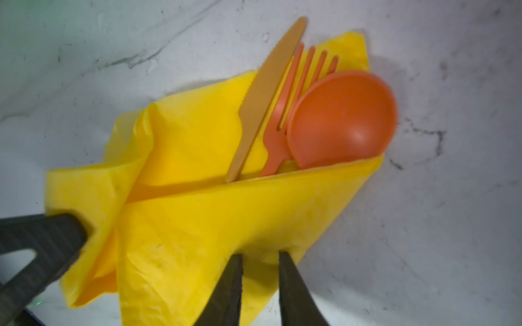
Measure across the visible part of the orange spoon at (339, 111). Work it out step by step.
Actual span ≈ 3.6 cm
Edge pixels: (333, 73), (348, 161)
Span in pixels = √((348 - 333)² + (161 - 73)²) = 89 px
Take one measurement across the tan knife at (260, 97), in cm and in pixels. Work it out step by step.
Actual span ≈ 1.4 cm
Edge pixels: (247, 91), (271, 102)
Span in pixels = √((271 - 247)² + (102 - 91)²) = 26 px
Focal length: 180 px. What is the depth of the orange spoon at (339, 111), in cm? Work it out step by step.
Depth = focal length · actual span / span in pixels = 180 · 3.6 / 89 = 7.3 cm
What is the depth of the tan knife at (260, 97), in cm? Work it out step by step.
Depth = focal length · actual span / span in pixels = 180 · 1.4 / 26 = 9.7 cm
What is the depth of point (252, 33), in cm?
9.7
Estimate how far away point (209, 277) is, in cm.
10.3
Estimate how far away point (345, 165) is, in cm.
8.0
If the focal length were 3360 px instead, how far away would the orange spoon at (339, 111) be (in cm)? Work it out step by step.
Depth = focal length · actual span / span in pixels = 3360 · 3.6 / 89 = 135.9 cm
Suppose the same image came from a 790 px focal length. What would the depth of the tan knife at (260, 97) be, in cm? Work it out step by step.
Depth = focal length · actual span / span in pixels = 790 · 1.4 / 26 = 42.5 cm
